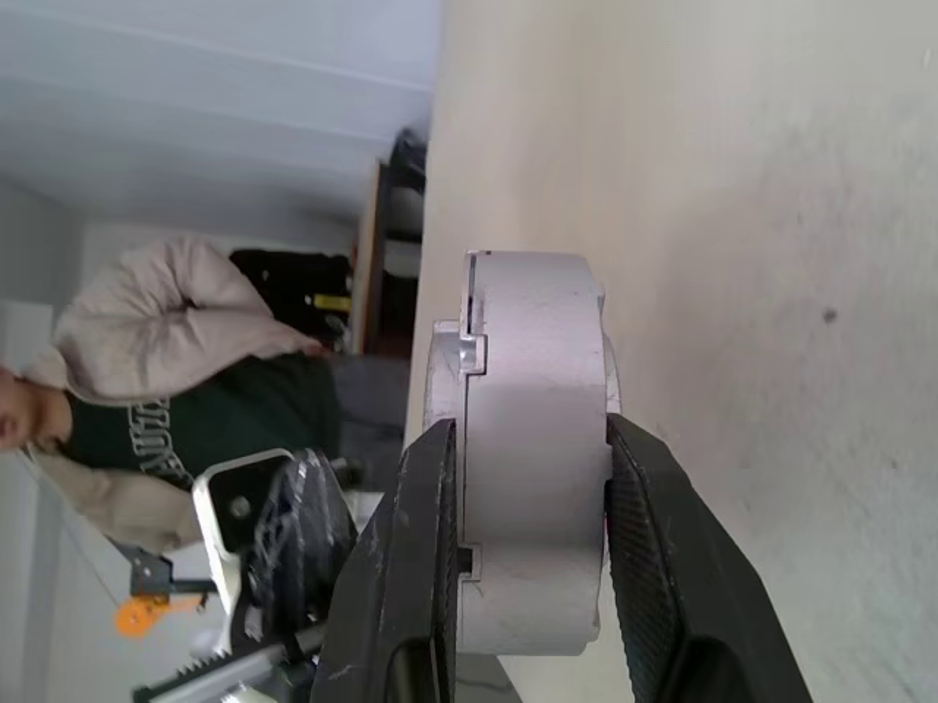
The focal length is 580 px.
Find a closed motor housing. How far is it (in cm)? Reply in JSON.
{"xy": [528, 454], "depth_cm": 9.2}
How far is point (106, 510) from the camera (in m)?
1.170
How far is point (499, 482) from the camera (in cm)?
9.2
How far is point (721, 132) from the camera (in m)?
0.172
